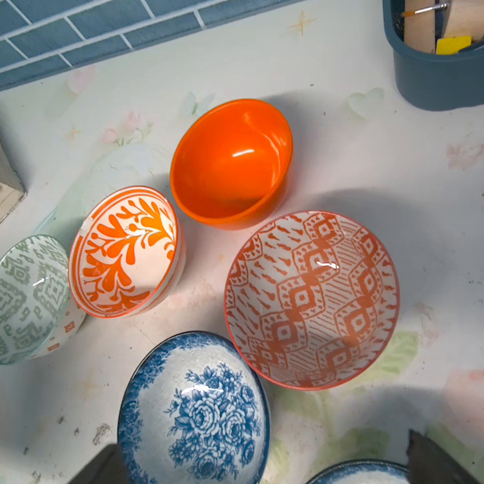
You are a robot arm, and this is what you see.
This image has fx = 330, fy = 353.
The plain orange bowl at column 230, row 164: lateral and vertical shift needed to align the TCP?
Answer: Left by 3.0cm and up by 2.8cm.
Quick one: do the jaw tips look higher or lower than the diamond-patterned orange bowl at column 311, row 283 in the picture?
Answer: Lower.
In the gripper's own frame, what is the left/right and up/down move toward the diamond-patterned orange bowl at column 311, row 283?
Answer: Right by 4.2cm and down by 4.5cm.
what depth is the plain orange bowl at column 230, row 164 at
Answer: 32.0cm.
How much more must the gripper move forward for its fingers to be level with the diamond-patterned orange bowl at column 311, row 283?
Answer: 17.4cm.
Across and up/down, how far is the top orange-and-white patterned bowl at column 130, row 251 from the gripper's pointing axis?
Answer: Left by 13.1cm and down by 4.6cm.
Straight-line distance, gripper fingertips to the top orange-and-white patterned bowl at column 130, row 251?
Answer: 27.3cm.
